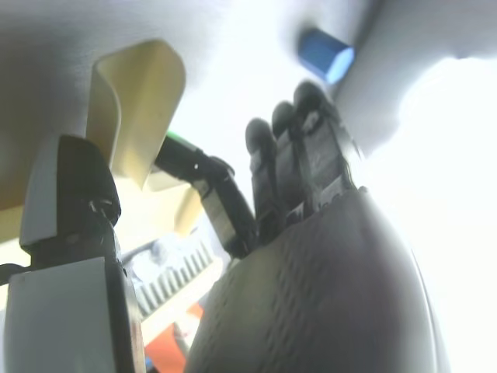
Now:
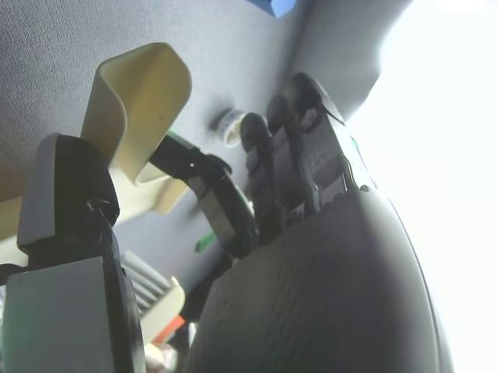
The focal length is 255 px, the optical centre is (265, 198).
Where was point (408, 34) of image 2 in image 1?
[425, 92]
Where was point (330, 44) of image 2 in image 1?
[359, 97]
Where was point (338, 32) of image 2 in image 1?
[366, 88]
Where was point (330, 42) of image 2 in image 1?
[359, 95]
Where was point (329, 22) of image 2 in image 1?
[359, 81]
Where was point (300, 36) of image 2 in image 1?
[333, 89]
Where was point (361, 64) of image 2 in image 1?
[385, 113]
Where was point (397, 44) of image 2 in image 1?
[415, 99]
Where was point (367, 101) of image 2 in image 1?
[389, 143]
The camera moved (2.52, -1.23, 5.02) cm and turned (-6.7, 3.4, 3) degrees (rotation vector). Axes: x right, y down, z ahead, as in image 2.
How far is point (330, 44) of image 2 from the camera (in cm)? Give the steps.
Same point in image 1: (359, 97)
Lens distortion: small
Corrected for the turn = (359, 97) rotated by (6.7, -3.4, -3) degrees = (341, 58)
Parallax in y = 58 − 44 = 14 px
Pixels from centre = 58 − 198 = -140 px
Depth = (focal length × move down − pixels from centre × move ahead) ÷ parallax = (255 × (-1.23) − (-140) × 5.02) ÷ 14 = (-313.65 − (-702.8)) ÷ 14 = 389.15 ÷ 14 = 27.8 cm
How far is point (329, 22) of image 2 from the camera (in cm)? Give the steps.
Same point in image 1: (359, 81)
Lens distortion: small
Corrected for the turn = (359, 81) rotated by (6.7, -3.4, -3) degrees = (340, 41)
Parallax in y = 41 − 22 = 19 px
Pixels from centre = 41 − 198 = -157 px
Depth = (focal length × move down − pixels from centre × move ahead) ÷ parallax = (255 × (-1.23) − (-157) × 5.02) ÷ 19 = (-313.65 − (-788.14)) ÷ 19 = 474.49 ÷ 19 = 25.0 cm
